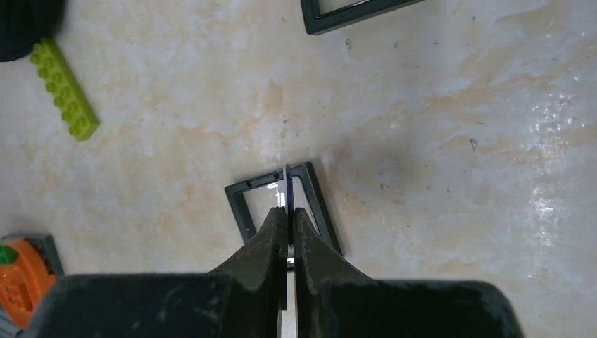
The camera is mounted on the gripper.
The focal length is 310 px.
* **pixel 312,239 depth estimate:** 10.1 centimeters.
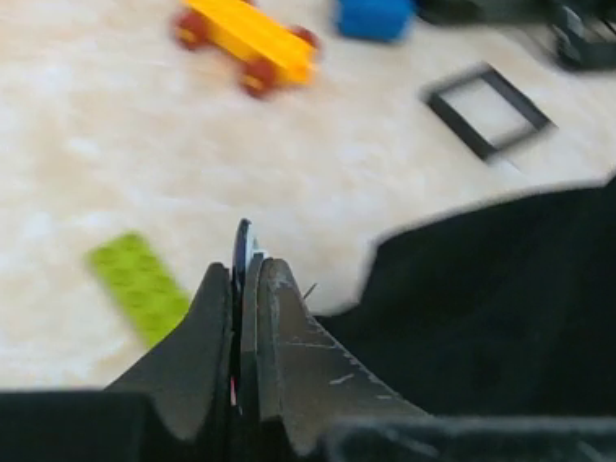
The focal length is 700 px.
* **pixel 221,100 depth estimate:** 48.0 centimeters.
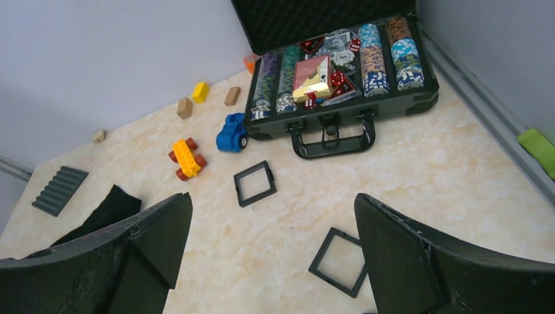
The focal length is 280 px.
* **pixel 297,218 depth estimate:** 44.5 centimeters.
